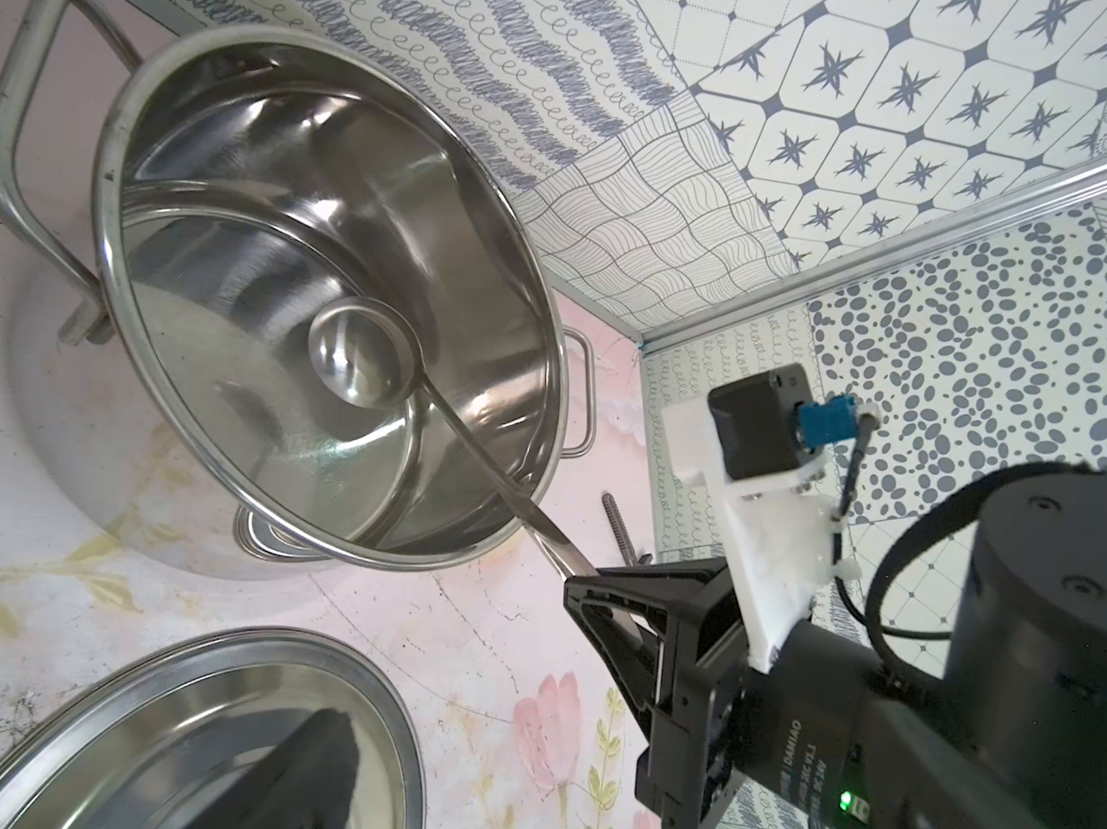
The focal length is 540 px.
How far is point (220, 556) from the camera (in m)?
0.329
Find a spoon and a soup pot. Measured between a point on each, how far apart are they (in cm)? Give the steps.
Spoon: pixel (366, 352), depth ≈ 34.8 cm
Soup pot: pixel (287, 190), depth ≈ 37.4 cm
Difference across the image ≈ 12.9 cm
Depth difference = 37.4 - 34.8 = 2.6 cm
Distance = √(difference across the image² + depth difference²) = √(12.9² + 2.6²) = 13.2 cm
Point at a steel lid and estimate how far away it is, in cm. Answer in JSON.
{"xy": [122, 765], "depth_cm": 27.4}
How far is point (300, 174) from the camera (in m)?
0.360
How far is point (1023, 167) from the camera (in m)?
0.631
